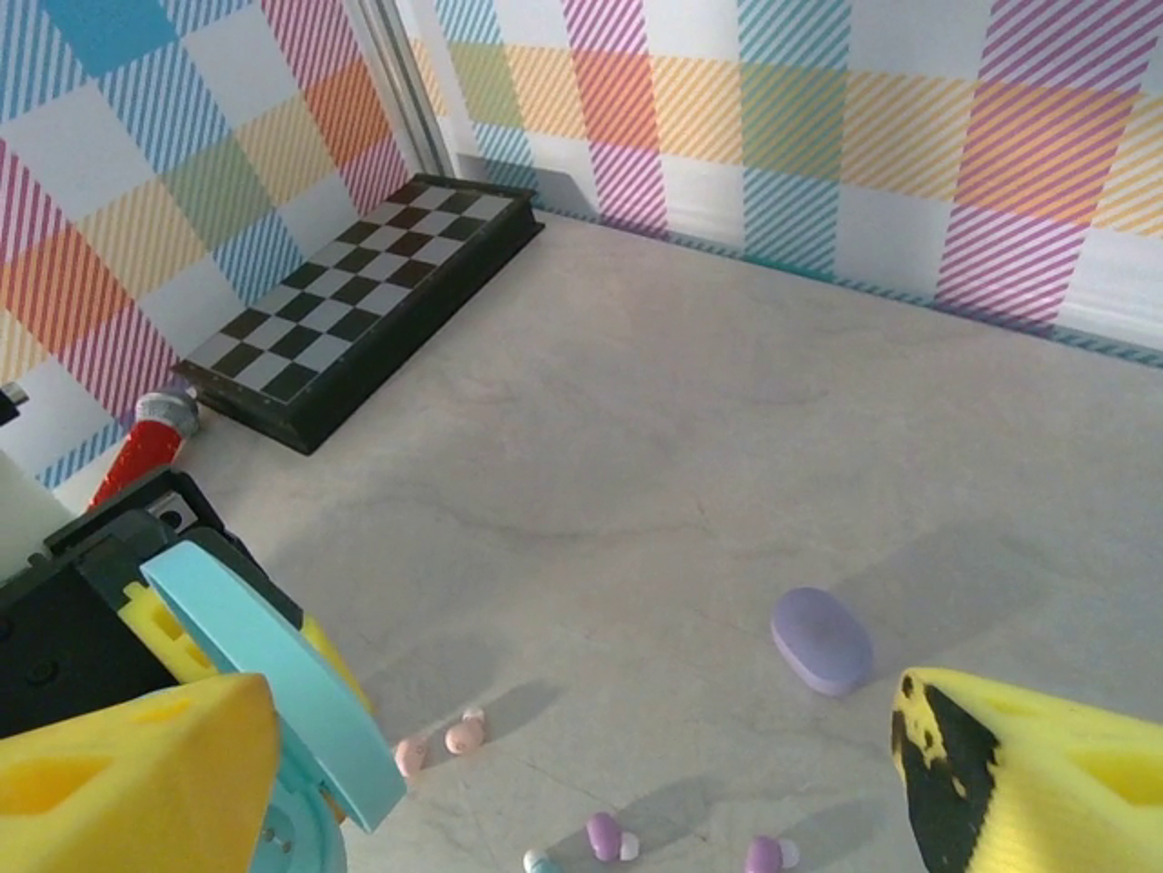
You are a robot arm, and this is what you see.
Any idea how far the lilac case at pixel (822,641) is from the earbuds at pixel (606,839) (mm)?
Looks like 149 millimeters.
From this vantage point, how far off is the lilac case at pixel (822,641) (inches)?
It's 14.9 inches away.
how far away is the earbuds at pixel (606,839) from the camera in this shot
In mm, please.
About 347 millimeters from the camera.
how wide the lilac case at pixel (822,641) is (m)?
0.061 meters wide.
